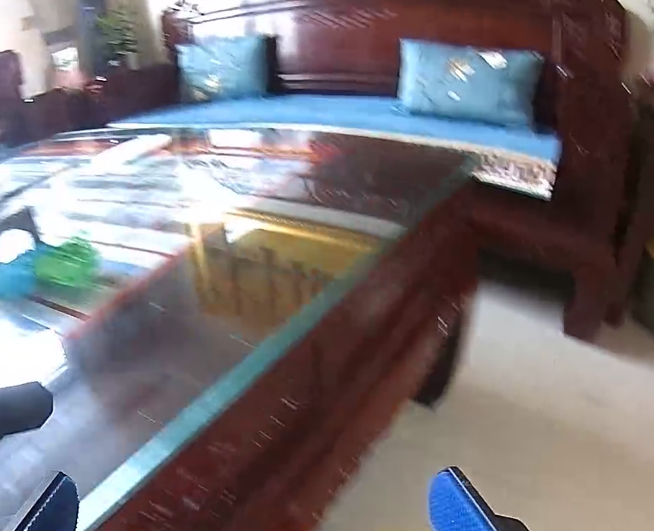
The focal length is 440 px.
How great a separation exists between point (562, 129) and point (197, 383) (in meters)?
1.05

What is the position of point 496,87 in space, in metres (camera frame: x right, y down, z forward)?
(0.575, -0.605, 1.317)

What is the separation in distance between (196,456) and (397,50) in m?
1.72

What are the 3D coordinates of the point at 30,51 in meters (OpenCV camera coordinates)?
(-1.656, -1.403, 2.004)

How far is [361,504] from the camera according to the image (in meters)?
0.69

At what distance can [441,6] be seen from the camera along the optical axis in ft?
4.71

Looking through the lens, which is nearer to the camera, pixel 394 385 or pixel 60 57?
pixel 394 385

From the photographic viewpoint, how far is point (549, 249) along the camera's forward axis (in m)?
1.04

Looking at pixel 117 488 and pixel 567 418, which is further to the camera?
pixel 567 418

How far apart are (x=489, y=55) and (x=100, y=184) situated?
131.5cm

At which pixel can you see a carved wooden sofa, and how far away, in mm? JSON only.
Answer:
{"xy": [397, 111], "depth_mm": 1495}

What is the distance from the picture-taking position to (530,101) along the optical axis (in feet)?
4.32

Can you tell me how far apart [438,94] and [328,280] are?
1292 mm

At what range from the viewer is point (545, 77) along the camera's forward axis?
1319 mm

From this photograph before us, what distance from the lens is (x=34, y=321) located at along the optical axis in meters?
0.30

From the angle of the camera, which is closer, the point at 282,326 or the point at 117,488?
the point at 117,488

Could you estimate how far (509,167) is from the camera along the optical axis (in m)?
1.04

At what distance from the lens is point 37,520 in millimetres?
69
